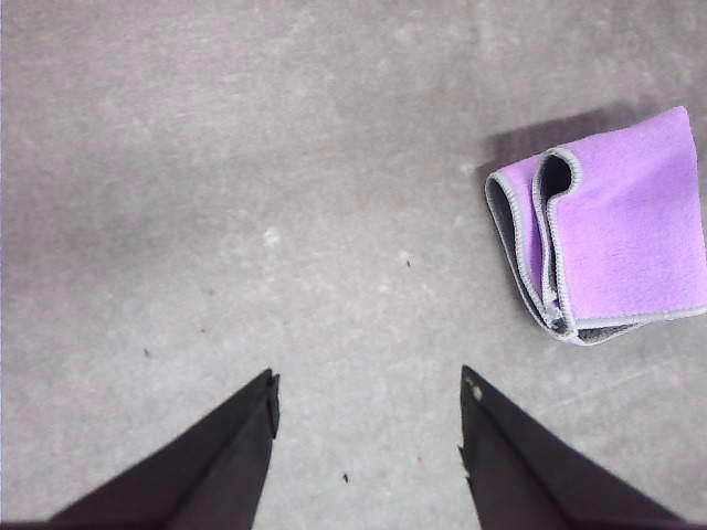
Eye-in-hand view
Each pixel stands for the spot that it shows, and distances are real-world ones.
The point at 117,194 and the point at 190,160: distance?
4.0 cm
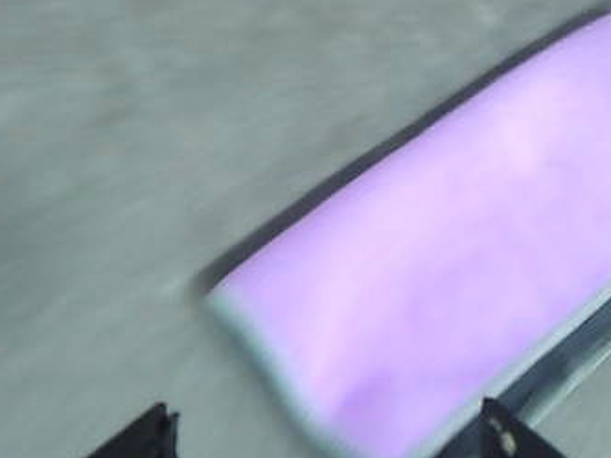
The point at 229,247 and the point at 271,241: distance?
1.9 cm
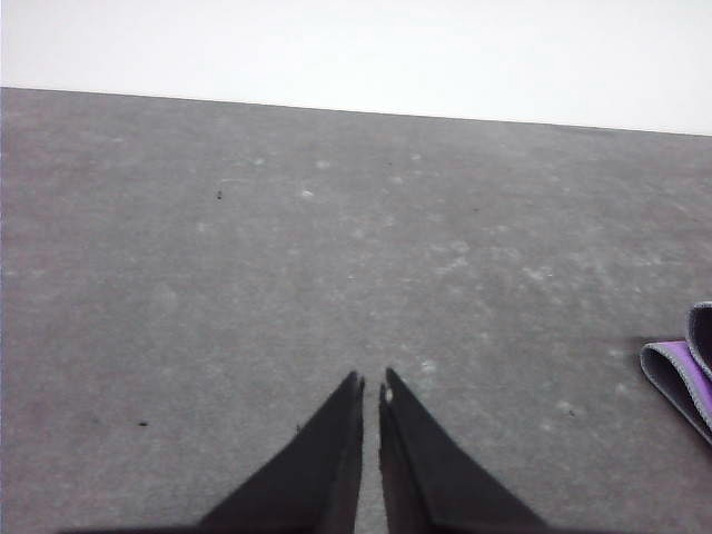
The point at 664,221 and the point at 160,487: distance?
50.0 cm
